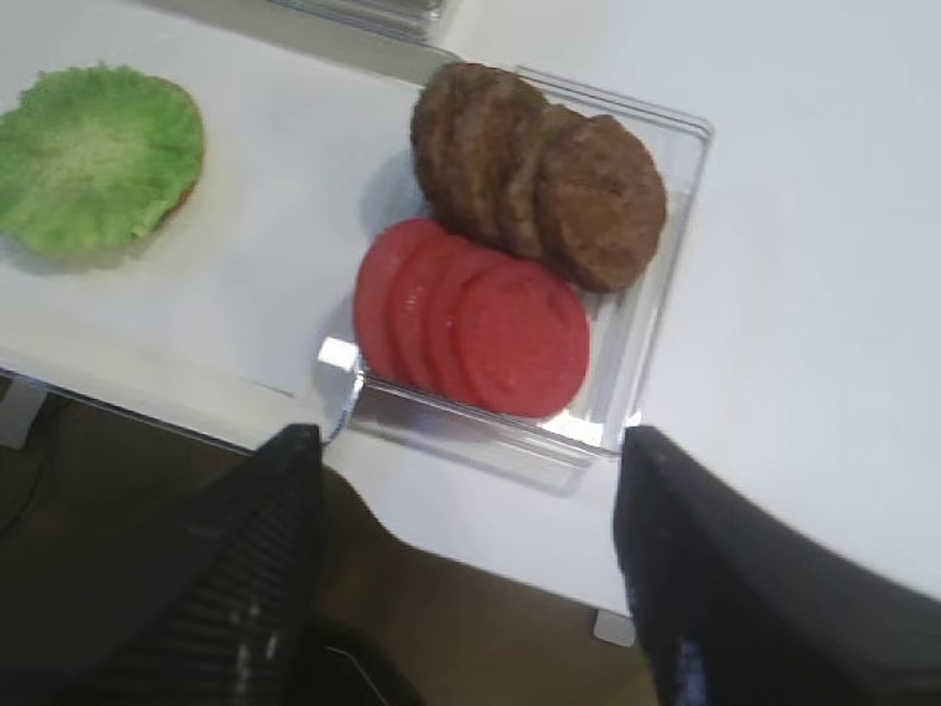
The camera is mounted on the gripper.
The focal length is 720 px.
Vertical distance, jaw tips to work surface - 24.3 centimeters.
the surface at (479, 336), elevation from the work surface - 4.6 centimeters.
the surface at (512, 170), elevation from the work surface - 5.9 centimeters.
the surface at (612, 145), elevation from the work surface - 4.8 centimeters.
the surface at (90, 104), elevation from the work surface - 1.9 centimeters.
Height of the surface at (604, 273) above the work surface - 3.2 centimeters.
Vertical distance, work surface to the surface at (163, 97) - 2.1 centimeters.
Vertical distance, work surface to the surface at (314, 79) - 0.0 centimeters.
